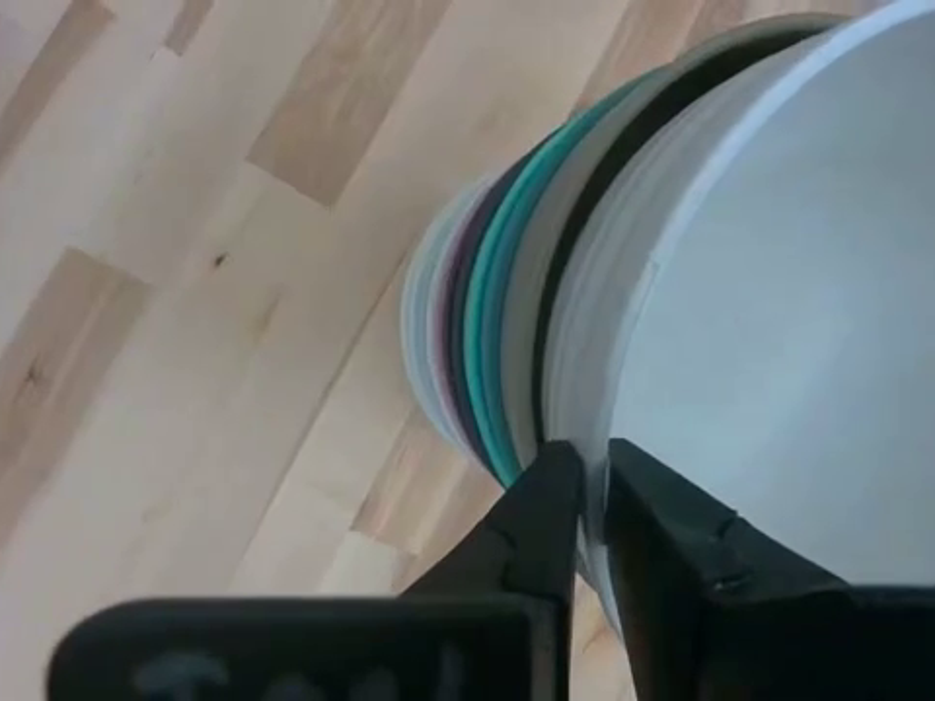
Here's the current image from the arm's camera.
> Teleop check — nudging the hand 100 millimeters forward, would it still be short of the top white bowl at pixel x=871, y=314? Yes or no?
no
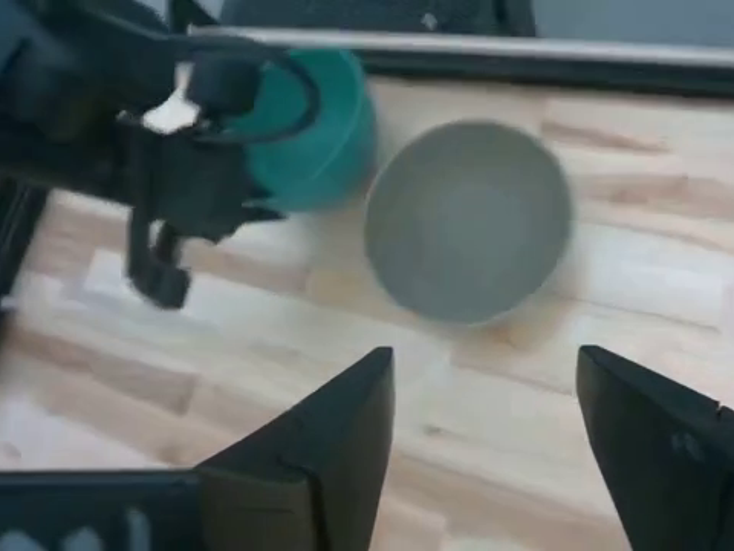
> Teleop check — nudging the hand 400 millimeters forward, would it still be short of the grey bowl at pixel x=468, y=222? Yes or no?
no
